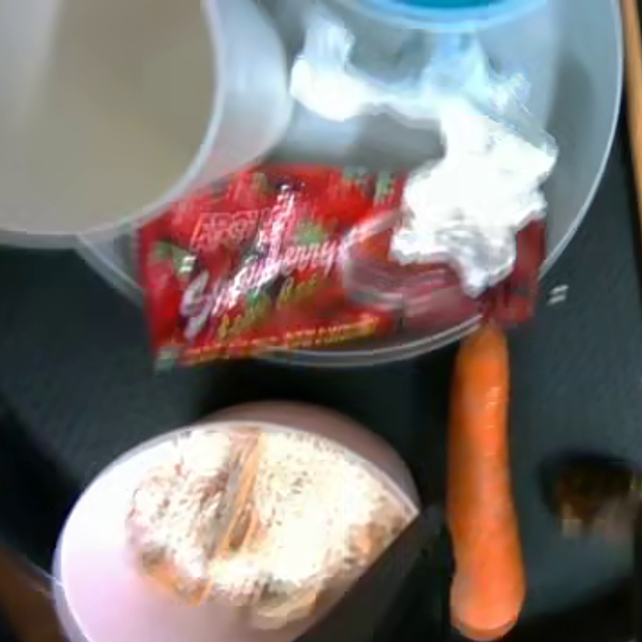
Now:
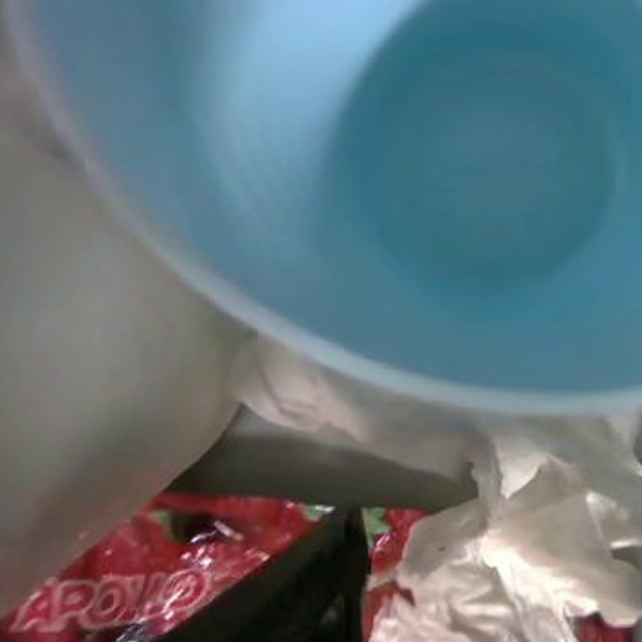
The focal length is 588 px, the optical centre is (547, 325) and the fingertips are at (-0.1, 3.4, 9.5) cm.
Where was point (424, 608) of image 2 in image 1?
[422, 221]
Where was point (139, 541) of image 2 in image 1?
[251, 192]
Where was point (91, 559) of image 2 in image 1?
[226, 202]
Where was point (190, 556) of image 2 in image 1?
[282, 198]
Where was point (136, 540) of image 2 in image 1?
[248, 191]
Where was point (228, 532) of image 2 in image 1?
[302, 185]
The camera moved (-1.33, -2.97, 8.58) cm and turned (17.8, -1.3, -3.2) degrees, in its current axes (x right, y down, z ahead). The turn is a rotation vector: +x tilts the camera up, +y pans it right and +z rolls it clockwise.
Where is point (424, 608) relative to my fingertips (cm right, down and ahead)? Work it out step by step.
In image 1: (422, 221)
Lens distortion: small
Without the rotation = (422, 221) rotated by (-17.8, 1.3, 3.2) degrees = (438, 399)
Parallax in y = 399 - 608 = -209 px
Pixels from centre = 399 - 325 = 74 px
Depth = (focal length × move down - pixels from centre × move ahead) / parallax = (588 × (-2.97) - 74 × 8.58) / (-209) = (-1746.36 - 634.92) / (-209) = -2381.28 / (-209) = 11.4 cm
Right of the camera = (x - centre x) × depth / focal length = (424 - 547) × 11.4 / 588 = -2.4 cm
Down from the camera = (y - centre y) × depth / focal length = (608 - 325) × 11.4 / 588 = 5.5 cm
Offset = (right, down, depth) - fingertips = (-2.4, 5.5, 11.4) - (-0.1, 3.4, 9.5) = (-2.3, 2.1, 1.9) cm
Would closing now pinch that exact spot? no
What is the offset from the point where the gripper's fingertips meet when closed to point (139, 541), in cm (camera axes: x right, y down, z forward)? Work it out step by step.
In image 1: (251, 192)
Lens distortion: small
Without the rotation = (251, 192) rotated by (-17.8, 1.3, 3.2) degrees = (277, 362)
Parallax in y = 362 - 541 = -179 px
Pixels from centre = 362 - 325 = 37 px
Depth = (focal length × move down - pixels from centre × move ahead) / parallax = (588 × (-2.97) - 37 × 8.58) / (-179) = (-1746.36 - 317.46) / (-179) = -2063.82 / (-179) = 11.5 cm
Right of the camera ≈ -8.1 cm
Down from the camera ≈ 4.3 cm
Offset = (right, down, depth) - fingertips = (-8.1, 4.3, 11.5) - (-0.1, 3.4, 9.5) = (-8.0, 0.9, 2.0) cm
Would closing now pinch that exact spot? no
